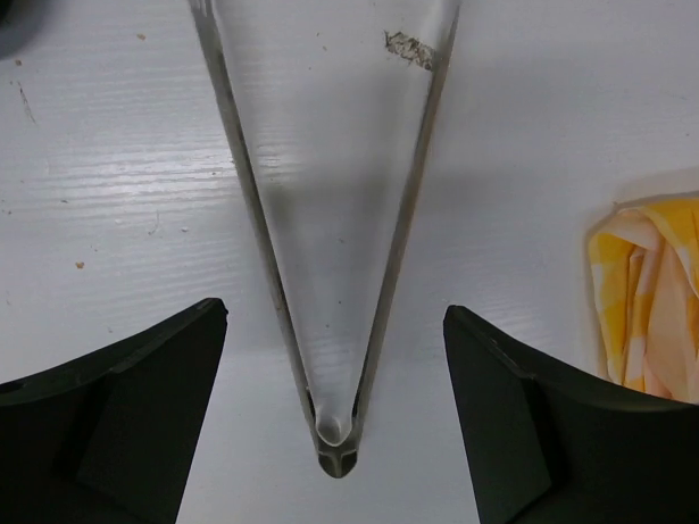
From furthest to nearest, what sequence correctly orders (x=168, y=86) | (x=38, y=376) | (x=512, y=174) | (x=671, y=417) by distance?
1. (x=512, y=174)
2. (x=168, y=86)
3. (x=38, y=376)
4. (x=671, y=417)

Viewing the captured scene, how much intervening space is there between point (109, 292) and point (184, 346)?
0.122 meters

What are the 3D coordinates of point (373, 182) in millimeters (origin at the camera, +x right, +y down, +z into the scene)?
(11, -38, 214)

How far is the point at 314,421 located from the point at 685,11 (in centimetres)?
27.1

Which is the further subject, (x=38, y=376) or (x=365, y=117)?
(x=365, y=117)

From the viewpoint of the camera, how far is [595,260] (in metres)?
0.226

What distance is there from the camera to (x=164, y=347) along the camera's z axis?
10.5 centimetres

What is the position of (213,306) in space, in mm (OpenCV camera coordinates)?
(-44, 14, 144)

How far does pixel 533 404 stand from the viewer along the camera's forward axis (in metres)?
0.077

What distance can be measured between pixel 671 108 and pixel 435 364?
0.568 feet

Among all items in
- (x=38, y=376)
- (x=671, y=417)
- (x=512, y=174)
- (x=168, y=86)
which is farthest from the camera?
(x=512, y=174)

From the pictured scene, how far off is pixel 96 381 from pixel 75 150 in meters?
0.159

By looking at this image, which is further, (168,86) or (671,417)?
(168,86)

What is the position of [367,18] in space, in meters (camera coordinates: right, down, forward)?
(0.008, -0.108, 0.197)

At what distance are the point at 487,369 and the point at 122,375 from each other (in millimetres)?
78

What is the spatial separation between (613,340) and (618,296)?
25mm

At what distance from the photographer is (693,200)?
20.8 centimetres

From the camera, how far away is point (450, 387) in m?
0.243

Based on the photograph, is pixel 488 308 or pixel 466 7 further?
pixel 488 308

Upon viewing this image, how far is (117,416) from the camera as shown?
0.281 feet

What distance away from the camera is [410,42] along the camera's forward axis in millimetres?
201

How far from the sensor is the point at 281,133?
205mm

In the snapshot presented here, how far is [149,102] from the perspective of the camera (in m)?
0.198
